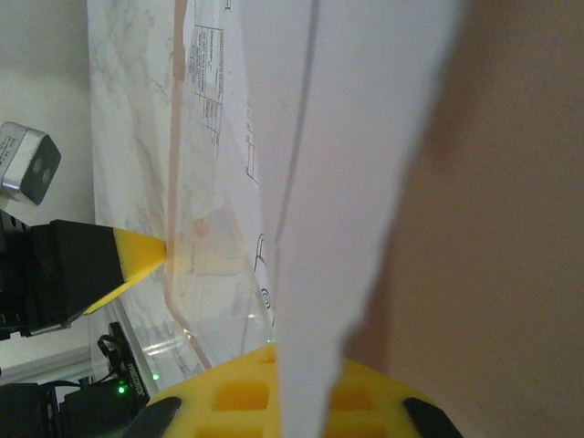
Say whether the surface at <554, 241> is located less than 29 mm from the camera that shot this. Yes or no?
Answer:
No
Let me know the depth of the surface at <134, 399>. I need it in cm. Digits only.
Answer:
36.4
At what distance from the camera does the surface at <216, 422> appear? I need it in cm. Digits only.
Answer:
5.8
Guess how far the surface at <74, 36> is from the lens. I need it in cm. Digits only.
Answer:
45.5
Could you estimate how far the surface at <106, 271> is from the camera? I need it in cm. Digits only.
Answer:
21.9
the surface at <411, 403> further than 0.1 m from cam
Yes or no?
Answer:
No
